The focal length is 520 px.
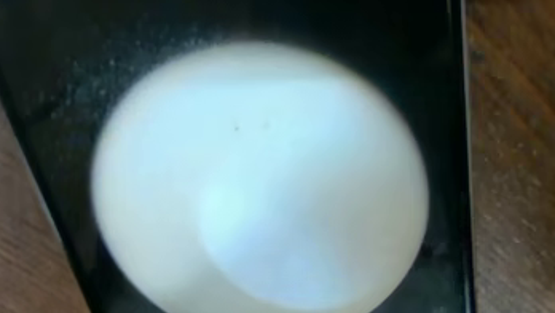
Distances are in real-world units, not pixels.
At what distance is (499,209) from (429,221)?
1.8 centimetres

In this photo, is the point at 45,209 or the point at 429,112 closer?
the point at 429,112

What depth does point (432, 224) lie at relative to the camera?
0.090 metres

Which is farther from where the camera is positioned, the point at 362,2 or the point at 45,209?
the point at 45,209

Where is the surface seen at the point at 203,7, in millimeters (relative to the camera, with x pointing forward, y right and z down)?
(82, -11, -22)

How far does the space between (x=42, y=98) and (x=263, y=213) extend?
0.040 metres

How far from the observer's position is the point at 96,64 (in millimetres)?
87

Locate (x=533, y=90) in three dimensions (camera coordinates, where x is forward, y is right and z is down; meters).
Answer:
(0.088, 0.046, -0.012)

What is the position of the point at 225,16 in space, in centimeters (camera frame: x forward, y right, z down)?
(8.2, -0.7, -2.1)

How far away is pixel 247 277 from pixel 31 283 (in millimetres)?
47

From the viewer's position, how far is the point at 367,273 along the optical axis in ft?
0.305

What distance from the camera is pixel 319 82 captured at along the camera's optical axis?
83 mm

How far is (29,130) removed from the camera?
9.3 centimetres

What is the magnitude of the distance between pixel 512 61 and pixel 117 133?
6.8 cm

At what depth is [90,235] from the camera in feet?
0.321

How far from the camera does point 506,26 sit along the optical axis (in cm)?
8.5

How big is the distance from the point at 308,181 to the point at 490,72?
0.037 metres

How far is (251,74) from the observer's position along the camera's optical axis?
0.274 ft

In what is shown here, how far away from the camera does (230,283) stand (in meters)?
0.096
